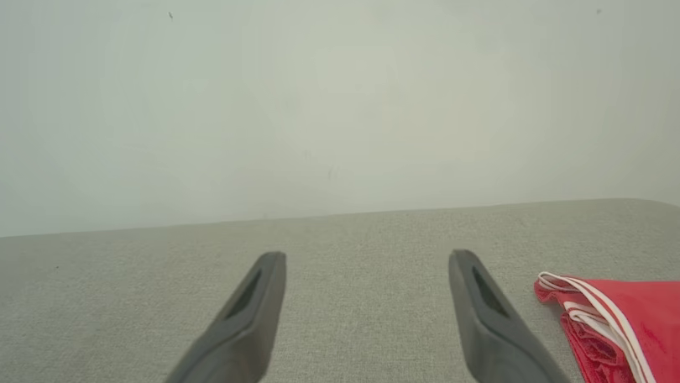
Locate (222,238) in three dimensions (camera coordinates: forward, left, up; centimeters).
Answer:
(46.4, 12.8, -5.2)

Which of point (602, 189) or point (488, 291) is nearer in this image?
point (488, 291)

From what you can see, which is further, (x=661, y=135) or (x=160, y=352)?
(x=661, y=135)

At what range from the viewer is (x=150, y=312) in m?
0.344

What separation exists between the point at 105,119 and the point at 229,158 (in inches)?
7.50

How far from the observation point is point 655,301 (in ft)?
0.791

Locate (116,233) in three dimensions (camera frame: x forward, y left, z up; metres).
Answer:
(0.524, 0.272, -0.053)

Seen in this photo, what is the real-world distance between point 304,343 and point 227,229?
0.234m

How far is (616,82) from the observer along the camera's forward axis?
1.709 feet

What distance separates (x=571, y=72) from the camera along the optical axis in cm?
52.5

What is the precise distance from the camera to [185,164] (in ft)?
2.156

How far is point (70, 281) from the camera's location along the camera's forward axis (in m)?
0.410

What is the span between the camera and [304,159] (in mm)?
627

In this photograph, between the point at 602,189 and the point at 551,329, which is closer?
the point at 551,329

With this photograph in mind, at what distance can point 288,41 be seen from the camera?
0.567 metres

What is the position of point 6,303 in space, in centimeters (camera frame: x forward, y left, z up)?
(39.2, 30.7, -10.3)

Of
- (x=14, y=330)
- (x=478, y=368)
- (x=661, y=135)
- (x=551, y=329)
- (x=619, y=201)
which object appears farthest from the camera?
(x=661, y=135)

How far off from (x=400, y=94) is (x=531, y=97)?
179 mm

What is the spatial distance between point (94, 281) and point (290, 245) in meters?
0.184

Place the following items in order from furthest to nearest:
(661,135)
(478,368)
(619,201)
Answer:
1. (661,135)
2. (619,201)
3. (478,368)

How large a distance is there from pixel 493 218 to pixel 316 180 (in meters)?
0.289

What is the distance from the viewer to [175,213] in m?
0.693

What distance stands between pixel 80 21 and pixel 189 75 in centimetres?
15.9
